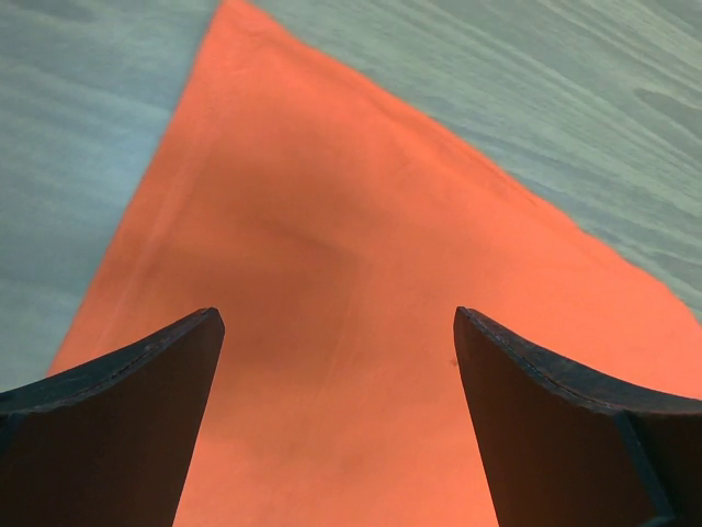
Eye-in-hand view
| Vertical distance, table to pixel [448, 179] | 0 mm |
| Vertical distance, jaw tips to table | 46 mm |
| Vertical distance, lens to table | 187 mm |
